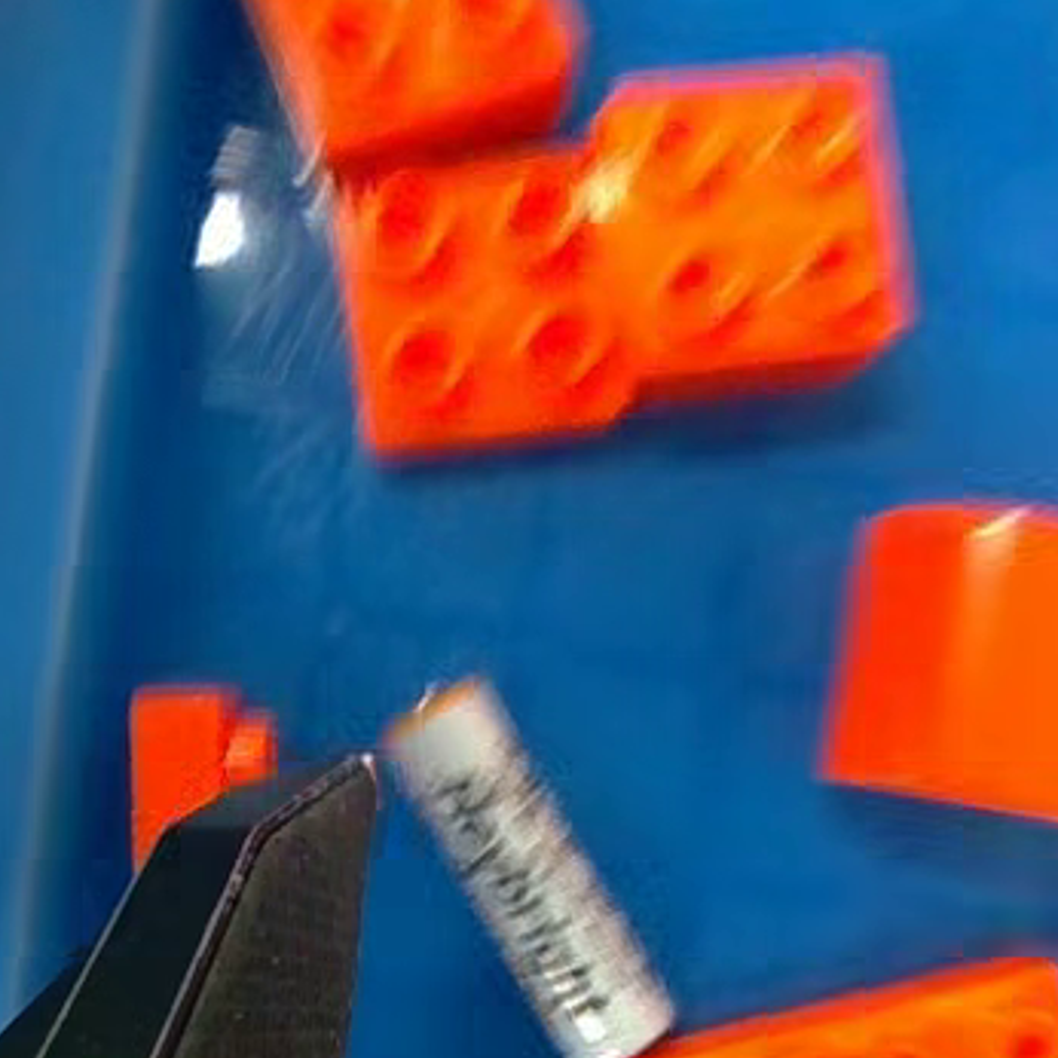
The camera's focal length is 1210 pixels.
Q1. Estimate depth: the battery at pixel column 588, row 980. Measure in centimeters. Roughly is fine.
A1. Approximately 13 centimeters.

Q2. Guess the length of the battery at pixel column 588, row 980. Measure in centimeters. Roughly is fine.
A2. Approximately 4 centimeters.

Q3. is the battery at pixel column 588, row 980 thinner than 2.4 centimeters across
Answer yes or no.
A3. Yes.

